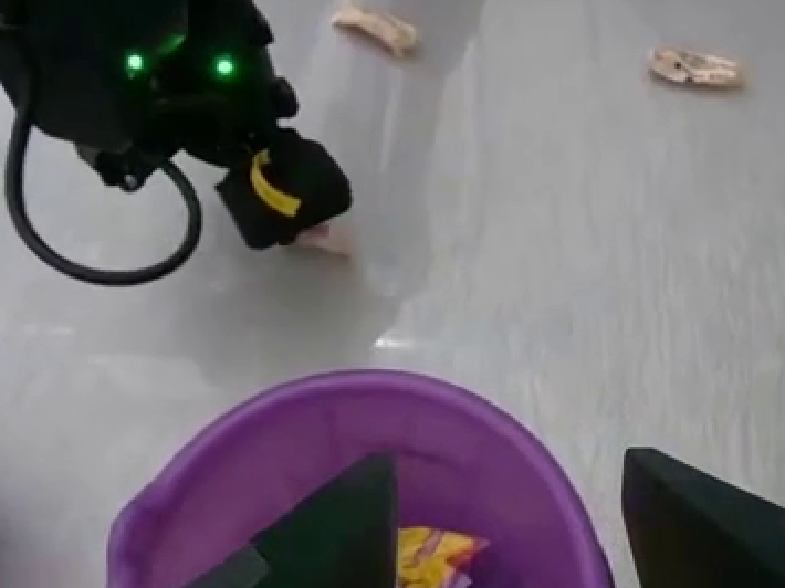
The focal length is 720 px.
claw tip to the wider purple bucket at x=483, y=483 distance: 7 in.
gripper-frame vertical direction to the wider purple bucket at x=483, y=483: Down.
